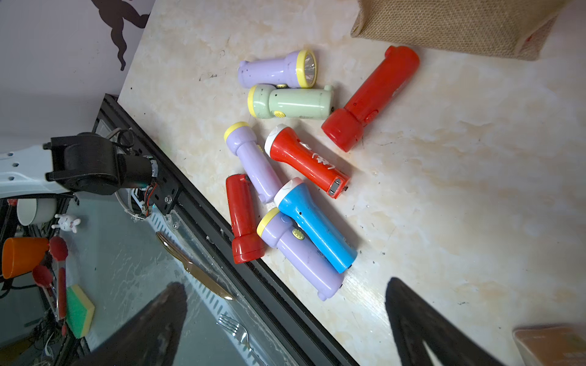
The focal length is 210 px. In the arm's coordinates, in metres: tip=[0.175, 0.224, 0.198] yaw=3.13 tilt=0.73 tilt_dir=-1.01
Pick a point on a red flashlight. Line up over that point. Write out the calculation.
Red flashlight: pixel (345, 125)
Spot straight below the gripper: (348, 240)
Gap right in the picture ≈ 0.005 m
Gap up in the picture ≈ 0.124 m
Picture right, in the arm's axes = (cos(yaw), sin(yaw)) = (cos(3.13), sin(3.13)) = (-1.000, 0.012)
Picture up, in the arm's axes = (-sin(yaw), cos(yaw)) = (-0.012, -1.000)
Move = gap right × picture right + gap up × picture up = 0.005 × (-1.000, 0.012) + 0.124 × (-0.012, -1.000) = (-0.006, -0.124) m
Target = tip + move = (0.175, 0.224) + (-0.006, -0.124) = (0.169, 0.100) m
Length of the move = √((-0.006)² + (-0.124)²) = 0.124 m
Already lined up (within 0.02 m)? 0.124 ≥ 0.02, so no
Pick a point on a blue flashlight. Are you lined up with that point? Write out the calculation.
Blue flashlight: pixel (294, 201)
Spot straight below the gripper: (348, 240)
Gap right in the picture ≈ -0.062 m
Gap up in the picture ≈ 0.043 m
Picture right, in the arm's axes = (cos(yaw), sin(yaw)) = (cos(3.13), sin(3.13)) = (-1.000, 0.012)
Picture up, in the arm's axes = (-sin(yaw), cos(yaw)) = (-0.012, -1.000)
Move = gap right × picture right + gap up × picture up = -0.062 × (-1.000, 0.012) + 0.043 × (-0.012, -1.000) = (0.061, -0.044) m
Target = tip + move = (0.175, 0.224) + (0.061, -0.044) = (0.236, 0.180) m
Length of the move = √(0.061² + (-0.044)²) = 0.075 m
Lined up (within 0.02 m)? 0.075 ≥ 0.02, so no
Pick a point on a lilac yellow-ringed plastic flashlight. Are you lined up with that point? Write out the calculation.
Lilac yellow-ringed plastic flashlight: pixel (239, 136)
Spot straight below the gripper: (348, 240)
Gap right in the picture ≈ -0.149 m
Gap up in the picture ≈ 0.132 m
Picture right, in the arm's axes = (cos(yaw), sin(yaw)) = (cos(3.13), sin(3.13)) = (-1.000, 0.012)
Picture up, in the arm's axes = (-sin(yaw), cos(yaw)) = (-0.012, -1.000)
Move = gap right × picture right + gap up × picture up = -0.149 × (-1.000, 0.012) + 0.132 × (-0.012, -1.000) = (0.147, -0.134) m
Target = tip + move = (0.175, 0.224) + (0.147, -0.134) = (0.322, 0.090) m
Length of the move = √(0.147² + (-0.134)²) = 0.199 m
Lined up (within 0.02 m)? 0.199 ≥ 0.02, so no
